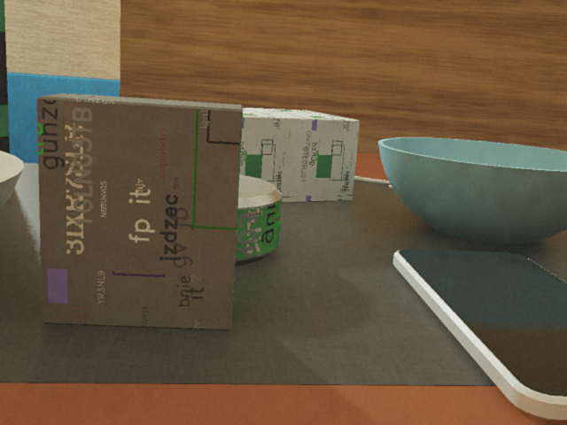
Query: Would you say the bowl at pixel (x=480, y=188) is behind the box at pixel (x=137, y=211), depth-wise, from the camera's view?
Result: yes
Query: how far away is the phone at pixel (x=500, y=320) from the surface at (x=30, y=133)
A rough figure will do.
Result: about 271 centimeters
Query: Determine the distance from the bowl at pixel (x=480, y=188) to the box at pixel (x=137, y=211). A rough figure will do.
Result: about 20 centimeters
Query: camera to the phone at pixel (x=500, y=320) distance pls
A rough figure will do.
Result: about 24 centimeters
